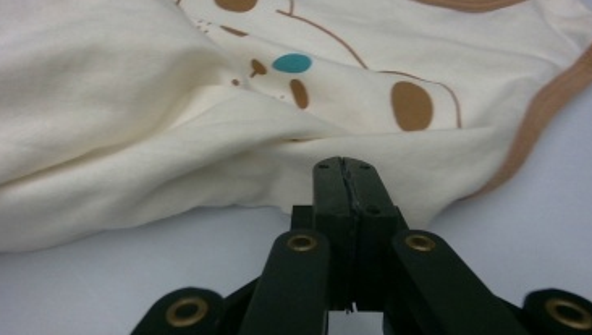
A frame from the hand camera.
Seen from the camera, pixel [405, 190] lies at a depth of 0.11 metres.
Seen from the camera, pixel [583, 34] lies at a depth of 0.18 metres.
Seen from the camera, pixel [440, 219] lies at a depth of 0.12 metres.
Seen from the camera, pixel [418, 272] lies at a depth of 0.06 metres.
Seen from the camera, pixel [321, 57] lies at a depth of 0.17 metres.
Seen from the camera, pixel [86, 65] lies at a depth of 0.10 metres.
